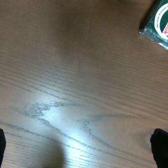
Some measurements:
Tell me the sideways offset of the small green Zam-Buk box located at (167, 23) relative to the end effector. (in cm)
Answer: right 13.7 centimetres
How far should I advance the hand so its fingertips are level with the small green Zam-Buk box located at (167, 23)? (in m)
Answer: roughly 0.171 metres
